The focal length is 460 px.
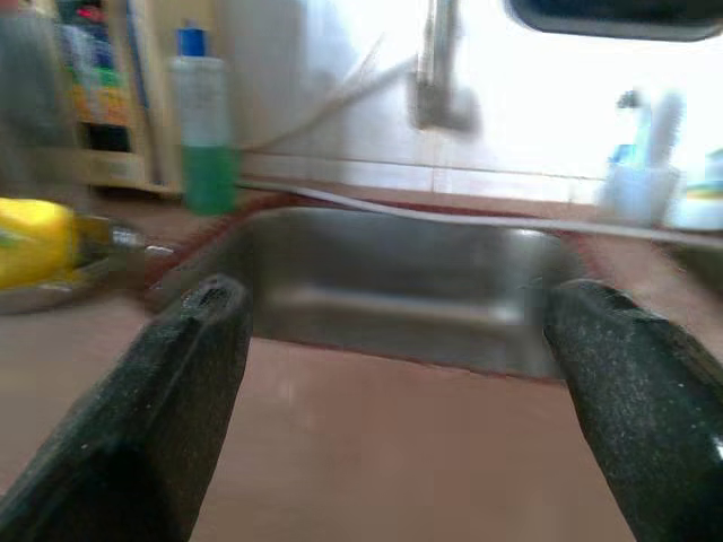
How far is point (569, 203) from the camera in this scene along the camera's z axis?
2.017 ft

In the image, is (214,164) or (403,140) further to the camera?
(403,140)

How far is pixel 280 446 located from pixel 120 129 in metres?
0.442

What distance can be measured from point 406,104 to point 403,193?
0.120m

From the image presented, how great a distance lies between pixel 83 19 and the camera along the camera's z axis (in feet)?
1.530

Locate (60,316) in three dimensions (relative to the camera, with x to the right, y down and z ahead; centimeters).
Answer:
(-21.9, 3.8, 32.5)

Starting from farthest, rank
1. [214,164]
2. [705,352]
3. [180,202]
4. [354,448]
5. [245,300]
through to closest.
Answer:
[180,202]
[214,164]
[354,448]
[245,300]
[705,352]

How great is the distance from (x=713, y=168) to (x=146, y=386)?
623 millimetres

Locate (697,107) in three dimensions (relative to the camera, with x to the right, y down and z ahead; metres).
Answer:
(0.380, -0.177, 0.505)

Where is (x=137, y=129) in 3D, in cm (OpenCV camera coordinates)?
(-25.4, -15.3, 50.6)

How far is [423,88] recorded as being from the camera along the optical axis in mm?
547

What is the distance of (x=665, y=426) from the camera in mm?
64

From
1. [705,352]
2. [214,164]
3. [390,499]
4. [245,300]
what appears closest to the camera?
[705,352]

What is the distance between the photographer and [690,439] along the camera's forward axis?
60 millimetres

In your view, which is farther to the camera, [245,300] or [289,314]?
[289,314]

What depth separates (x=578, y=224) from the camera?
522 millimetres

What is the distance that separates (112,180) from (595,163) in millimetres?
616

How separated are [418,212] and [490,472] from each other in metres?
0.394

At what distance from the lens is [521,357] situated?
21.11 inches

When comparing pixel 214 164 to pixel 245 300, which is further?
pixel 214 164

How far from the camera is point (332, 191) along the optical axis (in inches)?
25.13

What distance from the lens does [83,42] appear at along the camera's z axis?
1.560 ft

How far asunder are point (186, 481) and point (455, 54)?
60.9 cm
